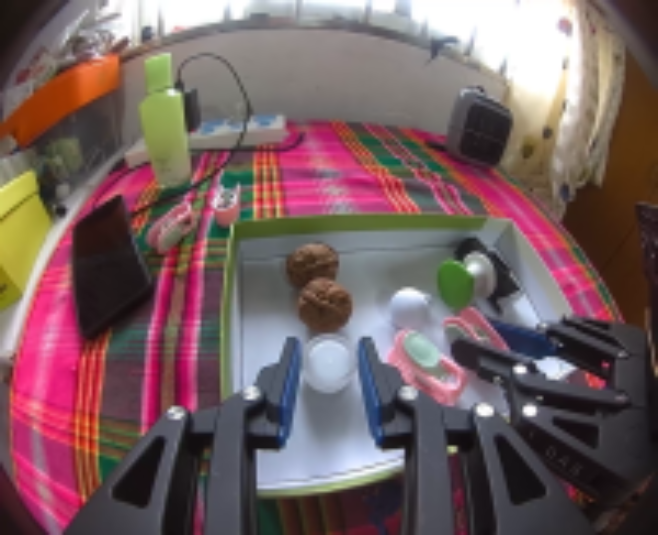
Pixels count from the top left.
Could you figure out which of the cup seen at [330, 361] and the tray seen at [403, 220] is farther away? the tray
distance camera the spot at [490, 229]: 19.6 centimeters
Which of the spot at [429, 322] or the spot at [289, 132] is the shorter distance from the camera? the spot at [429, 322]
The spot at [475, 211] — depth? 25.6 centimeters
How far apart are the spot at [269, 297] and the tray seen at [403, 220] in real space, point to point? 10.6 centimeters
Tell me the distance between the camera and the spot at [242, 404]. 7.1 centimeters
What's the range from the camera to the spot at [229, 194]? 20.8 centimeters
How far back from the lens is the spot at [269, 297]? 15.6 centimeters
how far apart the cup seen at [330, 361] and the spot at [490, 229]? 18.8 centimeters
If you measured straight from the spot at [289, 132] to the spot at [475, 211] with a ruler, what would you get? 28.7 centimeters
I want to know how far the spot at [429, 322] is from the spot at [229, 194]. 19.5 centimeters
